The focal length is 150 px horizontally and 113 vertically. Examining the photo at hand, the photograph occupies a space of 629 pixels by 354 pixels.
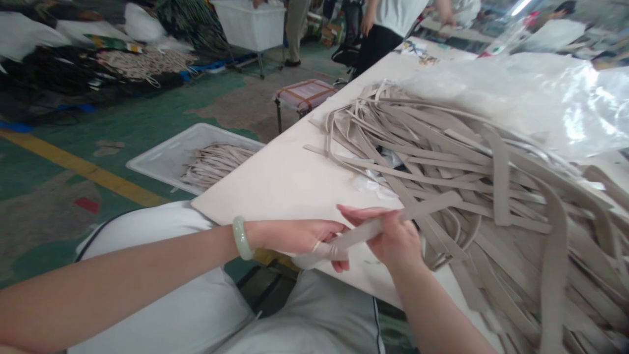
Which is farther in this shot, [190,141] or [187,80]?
[187,80]

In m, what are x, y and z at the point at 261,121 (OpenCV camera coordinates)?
(-0.555, -0.774, 1.562)

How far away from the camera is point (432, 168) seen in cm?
38.2

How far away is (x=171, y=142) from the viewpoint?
87.3 centimetres

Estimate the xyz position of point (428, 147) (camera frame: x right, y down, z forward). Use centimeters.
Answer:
(28.5, -10.9, 39.3)

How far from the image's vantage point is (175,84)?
1.70m

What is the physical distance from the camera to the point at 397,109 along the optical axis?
438 millimetres

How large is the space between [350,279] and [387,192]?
0.25m

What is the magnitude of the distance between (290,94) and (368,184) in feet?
7.22

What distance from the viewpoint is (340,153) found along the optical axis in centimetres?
44.3

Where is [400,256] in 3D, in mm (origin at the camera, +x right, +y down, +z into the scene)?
(110, 133, 200)

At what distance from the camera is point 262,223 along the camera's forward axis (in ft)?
0.65

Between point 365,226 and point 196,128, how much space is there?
1.16 m

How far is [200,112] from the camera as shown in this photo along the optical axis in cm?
151.3

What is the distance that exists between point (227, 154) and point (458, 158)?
101.8 centimetres

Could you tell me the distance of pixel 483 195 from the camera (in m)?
0.32

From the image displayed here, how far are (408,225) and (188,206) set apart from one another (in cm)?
39.0

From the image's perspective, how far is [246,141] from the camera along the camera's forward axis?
101.6 centimetres

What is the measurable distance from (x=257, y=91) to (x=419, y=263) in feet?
8.39
